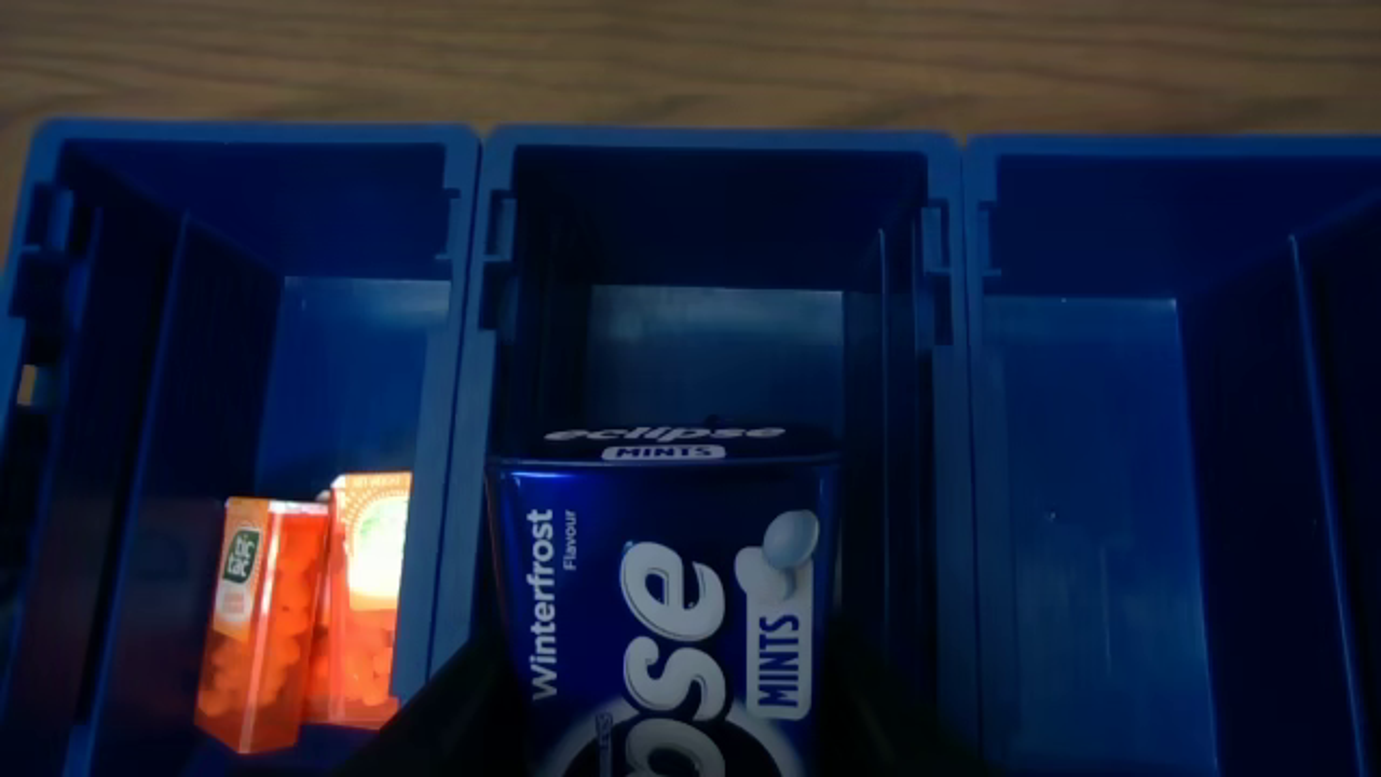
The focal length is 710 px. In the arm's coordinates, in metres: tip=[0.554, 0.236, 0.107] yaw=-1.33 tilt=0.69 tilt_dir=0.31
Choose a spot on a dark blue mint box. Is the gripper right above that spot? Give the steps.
Dark blue mint box: at (659, 626)
Where the gripper would land: (689, 612)
Offset right in the picture ~ -0.002 m
Offset up in the picture ~ 0.001 m
Picture right, in the arm's axes = (cos(yaw), sin(yaw)) = (cos(-1.33), sin(-1.33)) = (0.238, -0.971)
Picture up, in the arm's axes = (-sin(yaw), cos(yaw)) = (0.971, 0.238)
Move = offset right * picture right + offset up * picture up = -0.002 * (0.238, -0.971) + 0.001 * (0.971, 0.238) = (0.000, 0.002) m
New position = tip + move = (0.554, 0.236) + (0.000, 0.002) = (0.554, 0.238) m
Distance to move = sqrt(0.000**2 + 0.002**2) = 0.002 m
Lined up (within 0.02 m)? 0.002 < 0.02, so yes
